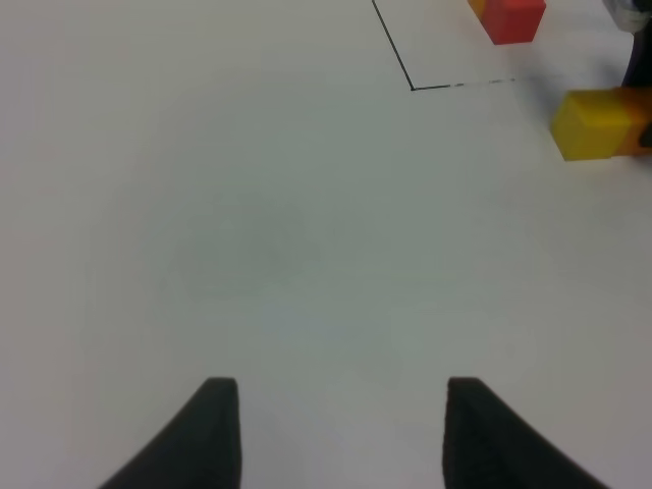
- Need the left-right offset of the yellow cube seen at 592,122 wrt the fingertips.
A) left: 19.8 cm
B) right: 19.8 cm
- B
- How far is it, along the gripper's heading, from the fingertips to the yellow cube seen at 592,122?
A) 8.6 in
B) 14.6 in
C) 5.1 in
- B
